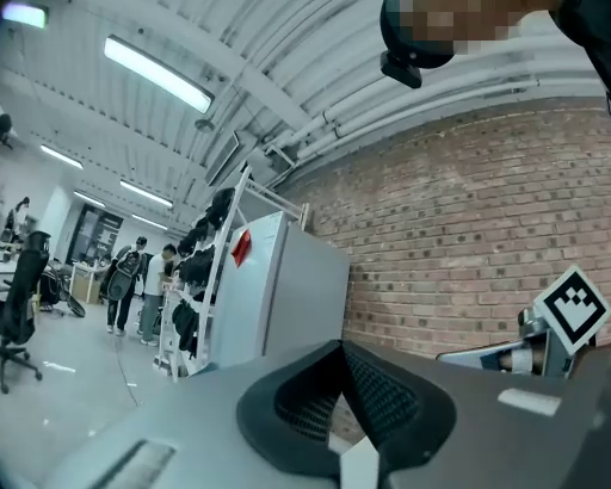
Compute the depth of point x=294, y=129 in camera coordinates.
It's about 158 centimeters away.
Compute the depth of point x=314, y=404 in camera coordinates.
It's about 7 centimeters away.
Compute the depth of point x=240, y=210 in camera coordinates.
It's about 115 centimeters away.
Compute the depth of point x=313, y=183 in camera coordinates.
It's about 178 centimeters away.
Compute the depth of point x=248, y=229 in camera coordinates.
It's about 89 centimeters away.
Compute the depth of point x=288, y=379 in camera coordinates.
It's about 6 centimeters away.
